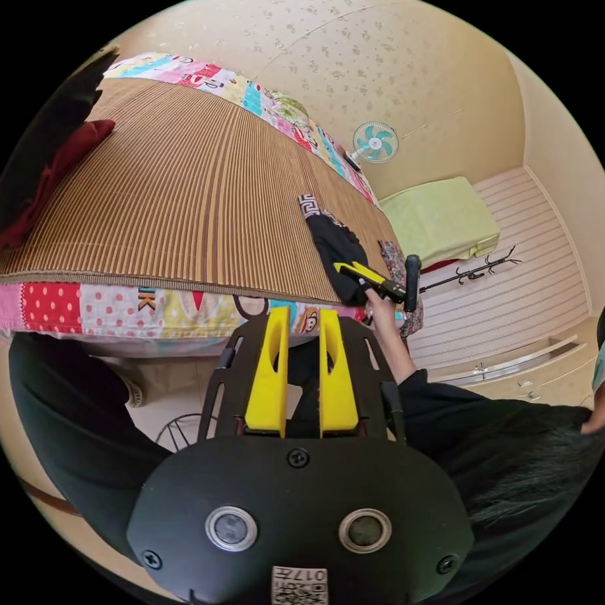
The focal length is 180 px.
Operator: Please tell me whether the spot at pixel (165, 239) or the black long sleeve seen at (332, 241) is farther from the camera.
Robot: black long sleeve seen at (332, 241)
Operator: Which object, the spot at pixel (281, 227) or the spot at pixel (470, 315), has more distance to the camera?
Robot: spot at pixel (470, 315)
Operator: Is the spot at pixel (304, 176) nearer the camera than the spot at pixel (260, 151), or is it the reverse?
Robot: spot at pixel (260, 151)
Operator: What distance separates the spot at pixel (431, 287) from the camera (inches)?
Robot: 79.8
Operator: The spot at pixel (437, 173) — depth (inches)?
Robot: 62.2
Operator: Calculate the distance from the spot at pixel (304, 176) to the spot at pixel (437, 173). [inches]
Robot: 86.6
